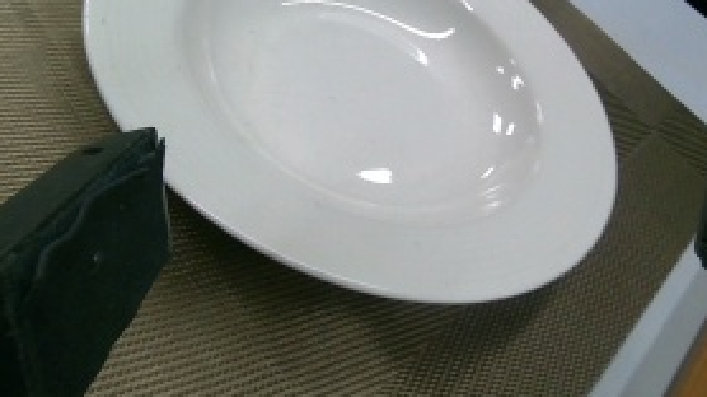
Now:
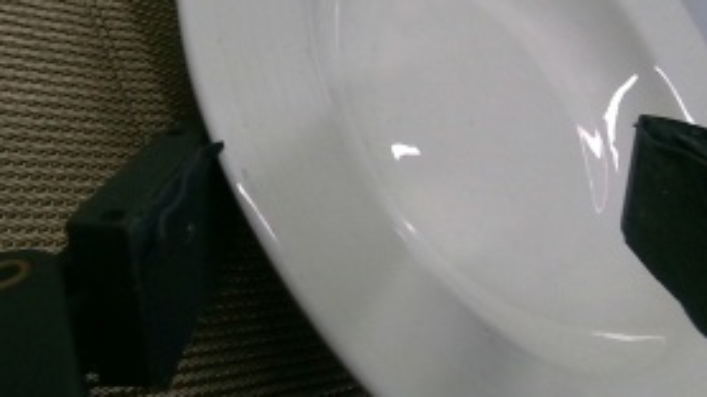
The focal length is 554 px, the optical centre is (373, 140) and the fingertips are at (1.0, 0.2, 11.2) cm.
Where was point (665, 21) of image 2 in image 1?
out of view
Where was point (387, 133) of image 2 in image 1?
[266, 116]
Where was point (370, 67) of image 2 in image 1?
[248, 78]
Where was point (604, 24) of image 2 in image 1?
[444, 10]
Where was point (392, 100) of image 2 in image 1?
[268, 95]
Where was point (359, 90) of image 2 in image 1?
[239, 94]
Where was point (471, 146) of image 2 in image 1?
[341, 114]
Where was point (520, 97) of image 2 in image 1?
[383, 75]
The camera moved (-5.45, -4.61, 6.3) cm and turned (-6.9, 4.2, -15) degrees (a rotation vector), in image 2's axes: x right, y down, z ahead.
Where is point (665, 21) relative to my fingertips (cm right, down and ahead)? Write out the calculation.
Same point in image 1: out of view, so can't triangulate
Depth by eye ~ 22.2 cm
Right of the camera = (x - centre x) * depth / focal length = (665 - 373) * 22.2 / 554 = 11.7 cm
Down from the camera = (y - centre y) * depth / focal length = (21 - 140) * 22.2 / 554 = -4.8 cm
From the fingertips = (right, down, depth) - fingertips = (11.7, -4.8, 22.2) - (1.0, 0.2, 11.2) = (10.7, -5.0, 11.0) cm
If I closed now, would that point be between the fingertips? no
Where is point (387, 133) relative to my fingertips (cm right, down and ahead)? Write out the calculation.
Same point in image 1: (266, 116)
Lens distortion: small
With the camera's turn undone = (266, 116) rotated by (6.9, -4.2, 15) degrees = (241, 15)
Parallax in x = 241 - 387 = -146 px
Pixels from centre = 241 - 373 = -132 px
Depth = (focal length * move right - pixels from centre * move ahead) / parallax = (554 * (-5.45) - (-132) * 6.3) / (-146) = (-3019.3 - (-831.6)) / (-146) = -2187.7 / (-146) = 15.0 cm
Right of the camera = (x - centre x) * depth / focal length = (387 - 373) * 15.0 / 554 = 0.4 cm
Down from the camera = (y - centre y) * depth / focal length = (133 - 140) * 15.0 / 554 = -0.2 cm
From the fingertips = (right, down, depth) - fingertips = (0.4, -0.2, 15.0) - (1.0, 0.2, 11.2) = (-0.6, -0.4, 3.8) cm
If I closed now, would that point be between the fingertips? no
